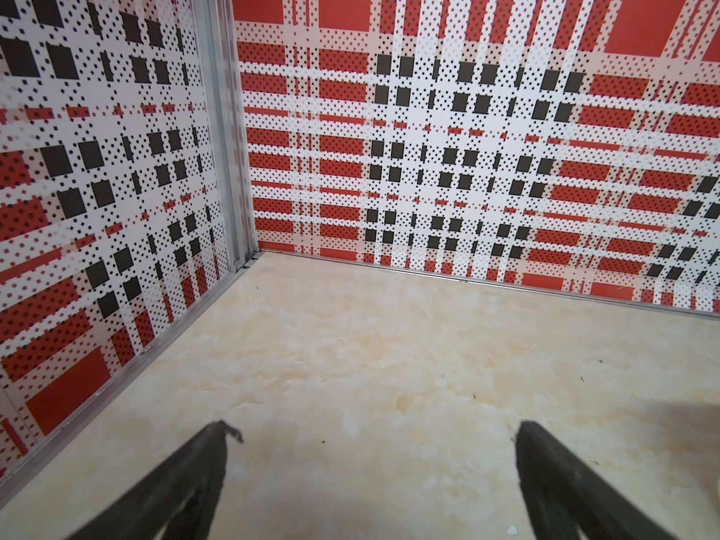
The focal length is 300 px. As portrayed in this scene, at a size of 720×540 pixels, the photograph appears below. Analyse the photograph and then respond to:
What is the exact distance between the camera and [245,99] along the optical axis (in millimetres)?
464

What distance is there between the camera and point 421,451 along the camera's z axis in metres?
0.244

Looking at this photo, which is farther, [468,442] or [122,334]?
[122,334]

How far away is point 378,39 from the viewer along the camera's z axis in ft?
1.321

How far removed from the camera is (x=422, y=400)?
0.286m

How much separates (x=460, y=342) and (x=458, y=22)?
1.242 feet

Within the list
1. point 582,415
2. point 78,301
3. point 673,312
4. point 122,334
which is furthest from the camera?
point 673,312

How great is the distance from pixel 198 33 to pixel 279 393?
0.438 metres

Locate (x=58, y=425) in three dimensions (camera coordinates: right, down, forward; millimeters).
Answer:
(-289, 140, 297)

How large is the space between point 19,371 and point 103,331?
71 millimetres

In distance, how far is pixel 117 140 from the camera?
320 mm

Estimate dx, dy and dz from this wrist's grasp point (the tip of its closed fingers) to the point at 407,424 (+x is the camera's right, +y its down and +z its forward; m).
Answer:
(0.040, 0.076, 0.170)

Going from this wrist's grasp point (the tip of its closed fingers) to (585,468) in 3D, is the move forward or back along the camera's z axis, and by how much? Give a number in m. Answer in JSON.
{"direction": "back", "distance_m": 0.024}

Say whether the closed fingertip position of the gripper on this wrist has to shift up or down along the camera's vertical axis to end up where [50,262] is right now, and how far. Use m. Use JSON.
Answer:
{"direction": "up", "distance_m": 0.057}

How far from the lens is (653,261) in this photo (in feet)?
1.527

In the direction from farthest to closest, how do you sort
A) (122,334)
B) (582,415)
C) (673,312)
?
1. (673,312)
2. (122,334)
3. (582,415)

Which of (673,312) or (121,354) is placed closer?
(121,354)

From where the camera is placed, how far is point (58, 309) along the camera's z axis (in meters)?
0.289

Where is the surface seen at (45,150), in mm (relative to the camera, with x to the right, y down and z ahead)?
(-266, -95, 261)

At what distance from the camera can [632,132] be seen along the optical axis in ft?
1.315

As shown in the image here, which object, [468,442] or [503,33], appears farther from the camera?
[503,33]

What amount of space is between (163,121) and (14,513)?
0.357 m

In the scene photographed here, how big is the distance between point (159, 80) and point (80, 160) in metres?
0.132

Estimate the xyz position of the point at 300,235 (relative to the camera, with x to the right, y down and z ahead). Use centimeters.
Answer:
(-10.8, -5.9, 55.4)

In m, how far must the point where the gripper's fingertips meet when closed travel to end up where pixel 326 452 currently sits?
0.172

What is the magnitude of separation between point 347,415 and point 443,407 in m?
0.090

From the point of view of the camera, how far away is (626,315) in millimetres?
421
